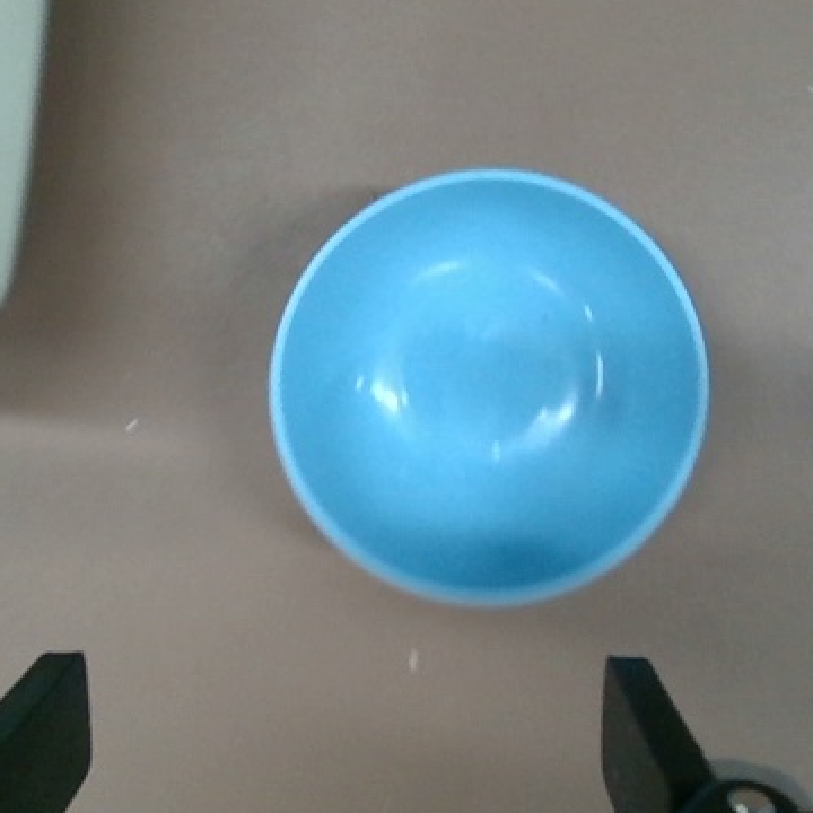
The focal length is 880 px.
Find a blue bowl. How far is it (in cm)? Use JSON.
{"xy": [491, 380], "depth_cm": 31.1}
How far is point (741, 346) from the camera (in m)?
0.322
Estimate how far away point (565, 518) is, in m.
0.295
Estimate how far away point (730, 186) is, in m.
0.316
